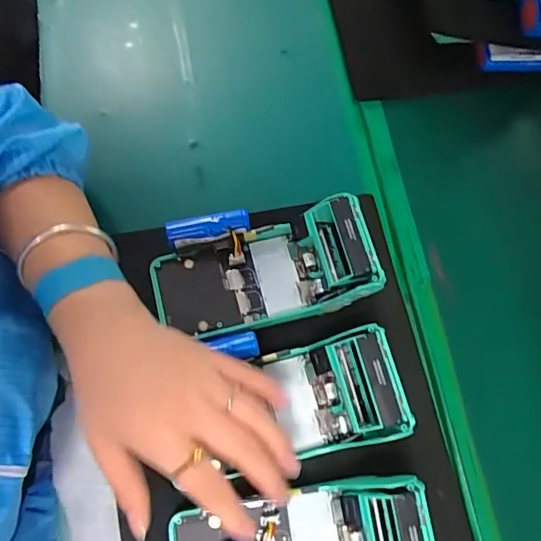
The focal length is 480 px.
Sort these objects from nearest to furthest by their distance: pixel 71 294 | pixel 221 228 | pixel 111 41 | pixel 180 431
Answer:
pixel 180 431 → pixel 71 294 → pixel 221 228 → pixel 111 41

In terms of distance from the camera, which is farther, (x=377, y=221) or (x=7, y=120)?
(x=377, y=221)

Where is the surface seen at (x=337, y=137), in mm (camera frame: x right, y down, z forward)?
(79, -157, 566)

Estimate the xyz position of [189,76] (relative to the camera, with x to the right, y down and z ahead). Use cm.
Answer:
(-9.1, -21.9, 54.0)

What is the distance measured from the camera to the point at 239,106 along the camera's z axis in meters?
0.56

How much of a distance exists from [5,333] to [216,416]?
0.487ft

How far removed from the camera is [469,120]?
0.46 metres

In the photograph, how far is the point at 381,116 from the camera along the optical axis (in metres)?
0.46

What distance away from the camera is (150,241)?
39.3cm

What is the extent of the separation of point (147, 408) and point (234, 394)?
0.05m

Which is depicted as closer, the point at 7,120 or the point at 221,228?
the point at 7,120

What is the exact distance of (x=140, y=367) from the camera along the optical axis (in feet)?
0.97

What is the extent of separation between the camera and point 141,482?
0.28 meters

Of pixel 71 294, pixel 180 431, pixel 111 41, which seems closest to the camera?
pixel 180 431

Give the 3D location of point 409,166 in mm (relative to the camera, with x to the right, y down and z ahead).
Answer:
(143, -107, 495)

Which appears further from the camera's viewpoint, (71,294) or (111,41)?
(111,41)

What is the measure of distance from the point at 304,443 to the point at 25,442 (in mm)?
187

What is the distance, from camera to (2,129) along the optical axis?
317mm

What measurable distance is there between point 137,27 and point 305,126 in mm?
213

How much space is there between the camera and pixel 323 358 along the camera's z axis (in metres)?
0.34

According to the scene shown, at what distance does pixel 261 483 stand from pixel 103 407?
0.10m

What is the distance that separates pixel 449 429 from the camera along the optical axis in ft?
1.21
